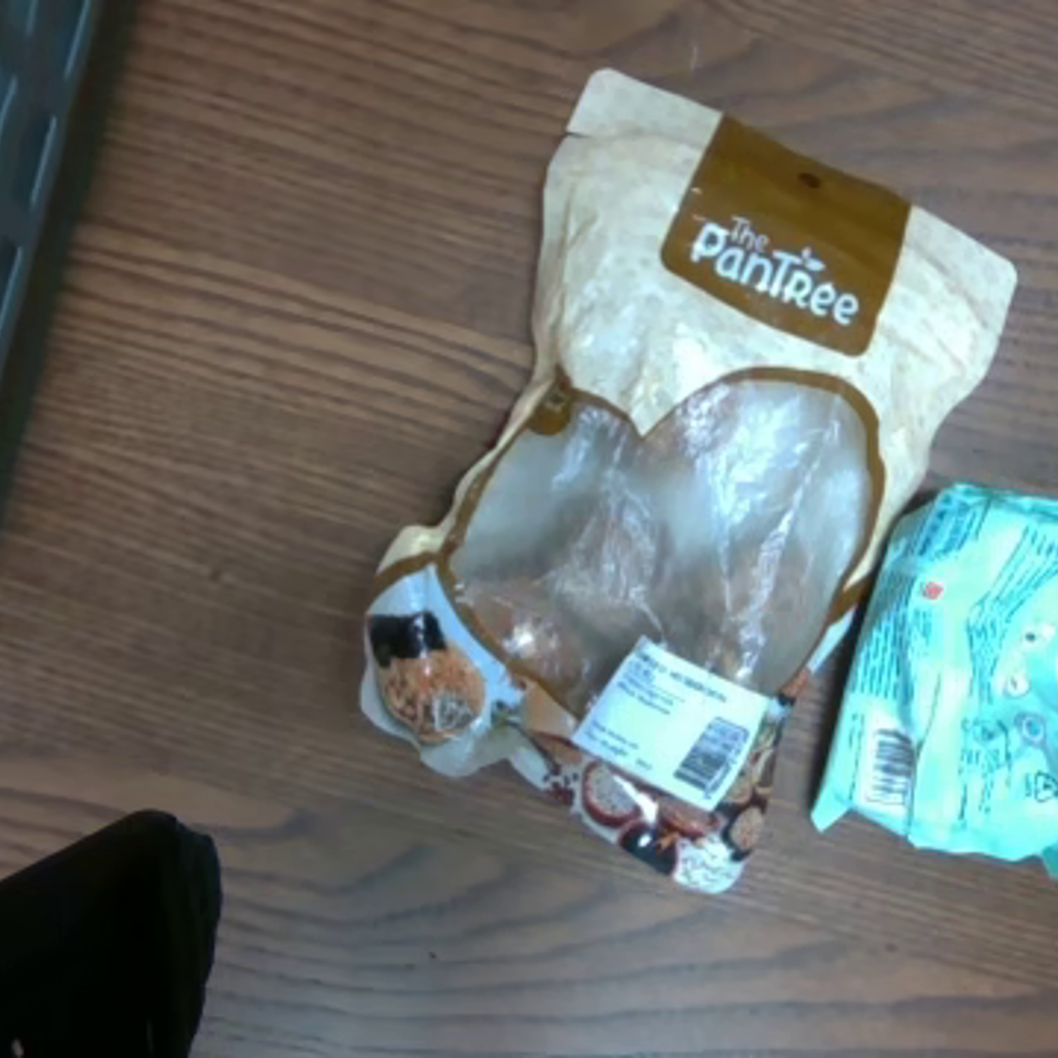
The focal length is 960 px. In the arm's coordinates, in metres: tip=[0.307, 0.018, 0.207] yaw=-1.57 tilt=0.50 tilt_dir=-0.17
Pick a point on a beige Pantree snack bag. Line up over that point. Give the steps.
Beige Pantree snack bag: pixel (606, 618)
Where the gripper would land: (595, 670)
Gap right in the picture ≈ 0.003 m
Gap up in the picture ≈ 0.015 m
Picture right, in the arm's axes = (cos(yaw), sin(yaw)) = (cos(-1.57), sin(-1.57)) = (0.001, -1.000)
Picture up, in the arm's axes = (-sin(yaw), cos(yaw)) = (1.000, 0.001)
Move = gap right · picture right + gap up · picture up = 0.003 · (0.001, -1.000) + 0.015 · (1.000, 0.001) = (0.015, -0.003) m
New position = tip + move = (0.307, 0.018) + (0.015, -0.003) = (0.322, 0.015) m
Length of the move = √(0.015² + (-0.003)²) = 0.015 m
Lined up to begin with (within 0.02 m)? 0.015 < 0.02, so yes
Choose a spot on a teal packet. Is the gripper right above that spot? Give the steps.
Teal packet: pixel (1003, 574)
Where the gripper would land: (595, 670)
Gap right in the picture ≈ 0.121 m
Gap up in the picture ≈ 0.028 m
Picture right, in the arm's axes = (cos(yaw), sin(yaw)) = (cos(-1.57), sin(-1.57)) = (0.001, -1.000)
Picture up, in the arm's axes = (-sin(yaw), cos(yaw)) = (1.000, 0.001)
Move = gap right · picture right + gap up · picture up = 0.121 · (0.001, -1.000) + 0.028 · (1.000, 0.001) = (0.028, -0.121) m
New position = tip + move = (0.307, 0.018) + (0.028, -0.121) = (0.335, -0.103) m
Length of the move = √(0.028² + (-0.121)²) = 0.124 m
Lined up (within 0.02 m)? 0.124 ≥ 0.02, so no
